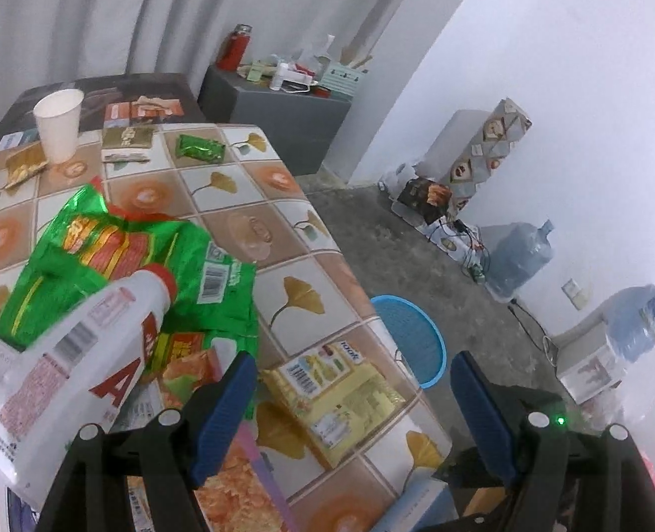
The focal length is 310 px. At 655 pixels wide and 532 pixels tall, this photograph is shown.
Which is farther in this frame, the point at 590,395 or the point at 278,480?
the point at 590,395

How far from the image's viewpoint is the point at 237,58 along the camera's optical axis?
0.926 meters

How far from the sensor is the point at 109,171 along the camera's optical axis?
0.307 m

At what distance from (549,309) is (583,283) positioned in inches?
10.53

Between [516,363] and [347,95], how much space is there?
1.413 meters

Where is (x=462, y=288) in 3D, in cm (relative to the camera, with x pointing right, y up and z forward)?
(63.6, -10.5, 135.6)

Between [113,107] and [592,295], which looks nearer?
[113,107]

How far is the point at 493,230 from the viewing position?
1543 millimetres

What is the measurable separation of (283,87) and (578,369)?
6.214ft

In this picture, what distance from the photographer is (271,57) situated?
1011 mm

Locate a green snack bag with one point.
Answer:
(115,254)

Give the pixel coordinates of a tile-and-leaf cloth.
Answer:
(295, 224)

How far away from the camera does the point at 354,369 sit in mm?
256

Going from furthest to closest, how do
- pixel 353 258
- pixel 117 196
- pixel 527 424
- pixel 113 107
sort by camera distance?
pixel 353 258 → pixel 113 107 → pixel 117 196 → pixel 527 424

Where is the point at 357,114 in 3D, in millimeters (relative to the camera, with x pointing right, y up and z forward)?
(130, 705, 1305)

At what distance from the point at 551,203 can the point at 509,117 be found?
50.5cm

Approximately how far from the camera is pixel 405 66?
1.094m

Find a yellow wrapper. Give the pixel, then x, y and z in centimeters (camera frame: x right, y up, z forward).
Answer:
[344, 393], at (1.3, -10.6, 24.0)

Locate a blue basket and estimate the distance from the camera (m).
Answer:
(412, 338), 0.798 m

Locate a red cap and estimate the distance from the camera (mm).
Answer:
[165, 278], 213 mm

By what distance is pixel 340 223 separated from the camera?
1.287 m

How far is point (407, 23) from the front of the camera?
100.5 centimetres

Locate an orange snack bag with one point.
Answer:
[245, 498]
